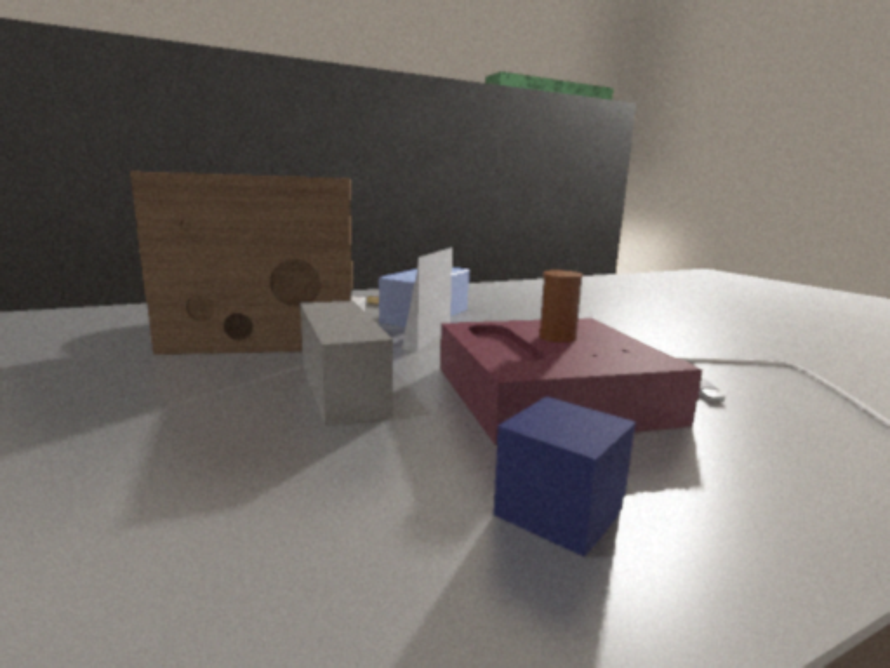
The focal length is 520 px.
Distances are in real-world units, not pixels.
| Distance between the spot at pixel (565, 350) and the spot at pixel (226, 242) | 284 millimeters |
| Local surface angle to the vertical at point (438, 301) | 0° |
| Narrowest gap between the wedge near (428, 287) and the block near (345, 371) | 53 millimeters |
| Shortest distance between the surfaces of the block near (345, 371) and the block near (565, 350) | 52 millimeters |
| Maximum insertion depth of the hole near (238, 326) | 21 millimeters |
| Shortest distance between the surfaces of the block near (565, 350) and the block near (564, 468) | 37 millimeters |
